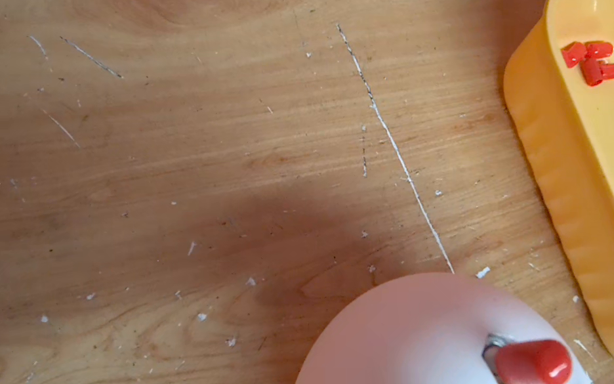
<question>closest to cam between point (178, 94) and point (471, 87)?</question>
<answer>point (178, 94)</answer>
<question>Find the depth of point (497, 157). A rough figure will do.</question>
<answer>~11 inches</answer>
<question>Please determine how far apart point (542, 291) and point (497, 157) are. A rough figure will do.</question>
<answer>~3 inches</answer>
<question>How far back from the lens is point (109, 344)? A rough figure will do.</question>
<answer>~8 inches</answer>
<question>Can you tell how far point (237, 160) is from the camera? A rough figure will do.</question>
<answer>~10 inches</answer>
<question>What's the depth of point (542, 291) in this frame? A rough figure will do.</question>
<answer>~10 inches</answer>
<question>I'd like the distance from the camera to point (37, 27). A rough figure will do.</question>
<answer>~10 inches</answer>
